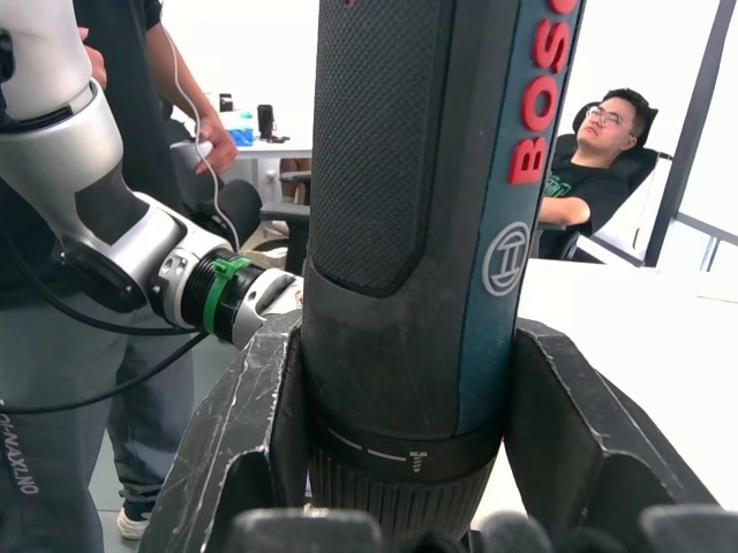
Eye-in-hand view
[request] Point to the electric screwdriver, then give the depth in mm. Not visible? Then just say "unknown".
[reply] (427,232), 61 mm
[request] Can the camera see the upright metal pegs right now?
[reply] No.
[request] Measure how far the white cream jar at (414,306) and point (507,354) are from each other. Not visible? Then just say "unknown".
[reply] unknown
